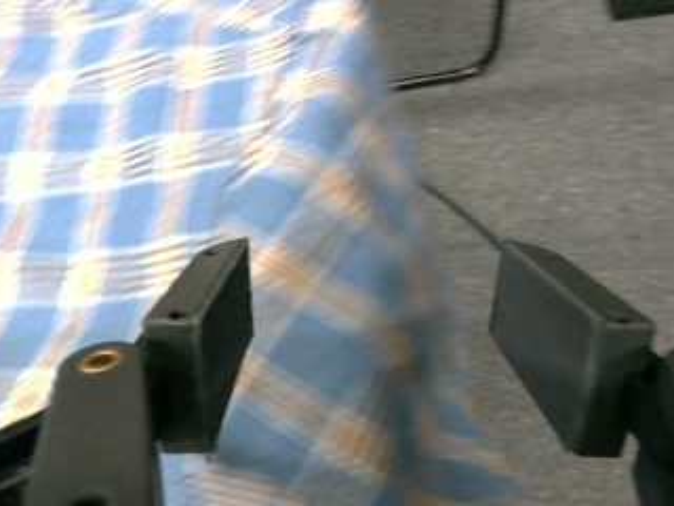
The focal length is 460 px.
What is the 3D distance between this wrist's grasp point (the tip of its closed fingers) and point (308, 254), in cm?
3.6

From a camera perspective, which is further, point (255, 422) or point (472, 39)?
point (472, 39)

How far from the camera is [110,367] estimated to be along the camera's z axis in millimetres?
64

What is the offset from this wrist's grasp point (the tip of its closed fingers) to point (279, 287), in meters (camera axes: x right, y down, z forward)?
(-0.024, 0.004, 0.028)

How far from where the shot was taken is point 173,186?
16.0 cm

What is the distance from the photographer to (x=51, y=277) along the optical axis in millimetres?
158

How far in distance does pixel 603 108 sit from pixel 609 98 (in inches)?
1.19

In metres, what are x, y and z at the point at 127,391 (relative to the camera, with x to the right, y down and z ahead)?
(-0.028, 0.018, 0.060)

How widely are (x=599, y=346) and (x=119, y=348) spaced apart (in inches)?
2.91

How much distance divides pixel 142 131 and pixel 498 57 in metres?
0.996

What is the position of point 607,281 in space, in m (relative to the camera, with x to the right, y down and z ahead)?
(0.460, 0.048, 0.783)

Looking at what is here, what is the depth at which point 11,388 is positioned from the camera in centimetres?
14.5

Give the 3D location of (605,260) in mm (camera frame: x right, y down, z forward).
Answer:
(465, 13, 798)

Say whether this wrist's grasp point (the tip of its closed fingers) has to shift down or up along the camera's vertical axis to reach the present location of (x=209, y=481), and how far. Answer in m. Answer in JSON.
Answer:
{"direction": "down", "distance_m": 0.047}

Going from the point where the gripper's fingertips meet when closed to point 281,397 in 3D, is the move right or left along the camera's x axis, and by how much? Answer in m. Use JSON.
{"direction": "left", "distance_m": 0.022}

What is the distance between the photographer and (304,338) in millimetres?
135

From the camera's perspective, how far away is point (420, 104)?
0.979m

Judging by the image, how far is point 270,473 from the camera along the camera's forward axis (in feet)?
0.411

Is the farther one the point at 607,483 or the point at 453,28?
the point at 453,28

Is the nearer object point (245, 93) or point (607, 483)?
point (245, 93)

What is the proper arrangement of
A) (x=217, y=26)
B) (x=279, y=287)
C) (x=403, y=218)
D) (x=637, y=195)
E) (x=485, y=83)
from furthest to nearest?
(x=485, y=83), (x=637, y=195), (x=217, y=26), (x=403, y=218), (x=279, y=287)

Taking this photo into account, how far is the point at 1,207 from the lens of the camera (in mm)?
172

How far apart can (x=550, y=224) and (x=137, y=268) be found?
0.822 metres

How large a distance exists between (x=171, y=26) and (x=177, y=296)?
0.174 meters

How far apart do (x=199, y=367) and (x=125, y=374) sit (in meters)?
0.011

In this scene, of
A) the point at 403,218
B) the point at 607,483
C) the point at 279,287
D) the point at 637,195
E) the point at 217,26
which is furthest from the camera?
the point at 637,195

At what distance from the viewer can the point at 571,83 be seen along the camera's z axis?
94.7 cm
